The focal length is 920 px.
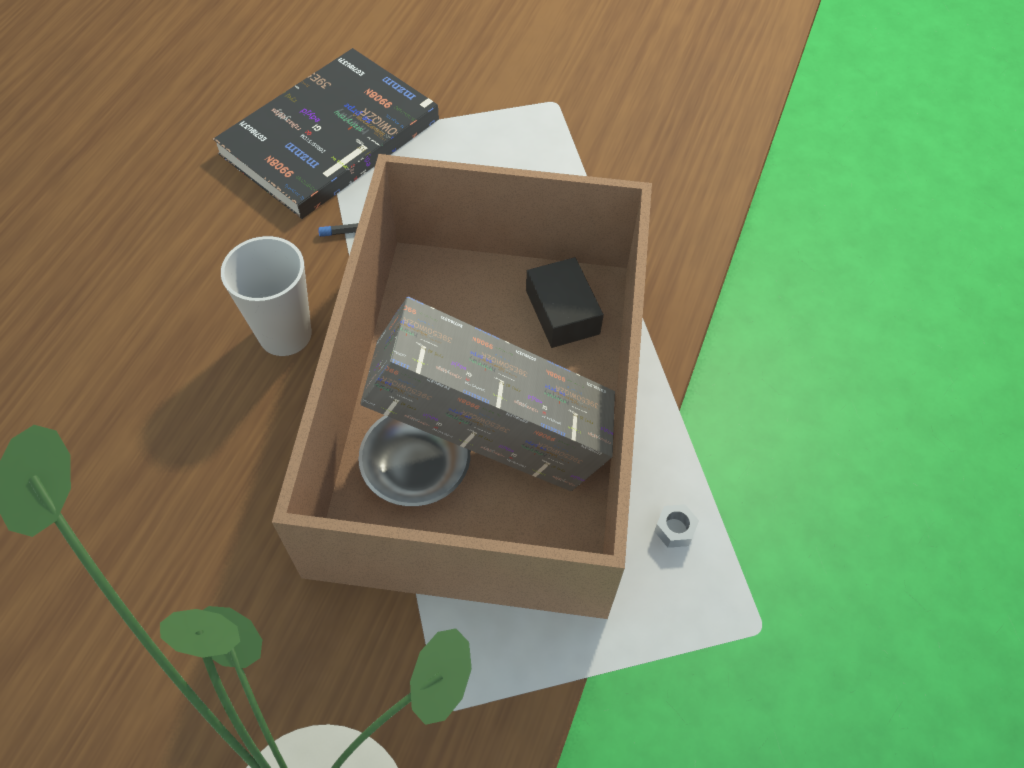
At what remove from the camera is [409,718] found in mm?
718

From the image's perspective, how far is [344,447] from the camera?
32.97 inches

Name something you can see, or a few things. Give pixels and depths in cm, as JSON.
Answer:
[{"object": "book", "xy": [326, 131], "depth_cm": 102.3}, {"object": "cup", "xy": [268, 277], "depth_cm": 87.3}]

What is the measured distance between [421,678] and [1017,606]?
1.32 meters

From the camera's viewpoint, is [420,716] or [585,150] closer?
[420,716]

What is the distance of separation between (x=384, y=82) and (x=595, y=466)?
1.830ft

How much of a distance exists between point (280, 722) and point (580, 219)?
0.53 metres

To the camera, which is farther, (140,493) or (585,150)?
(585,150)

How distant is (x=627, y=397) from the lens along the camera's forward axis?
0.73m

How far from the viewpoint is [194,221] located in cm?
98.2

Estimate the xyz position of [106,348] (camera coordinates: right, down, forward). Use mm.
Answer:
(-396, -35, 895)

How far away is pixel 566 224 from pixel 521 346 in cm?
13.0

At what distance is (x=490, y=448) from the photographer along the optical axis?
0.77m

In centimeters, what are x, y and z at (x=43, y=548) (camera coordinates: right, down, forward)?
(-40.3, 14.1, 78.6)

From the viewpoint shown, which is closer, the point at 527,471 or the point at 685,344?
the point at 527,471

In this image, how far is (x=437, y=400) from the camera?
0.73m

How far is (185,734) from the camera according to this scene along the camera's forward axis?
2.326 feet

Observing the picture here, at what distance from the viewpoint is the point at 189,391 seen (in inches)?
34.28
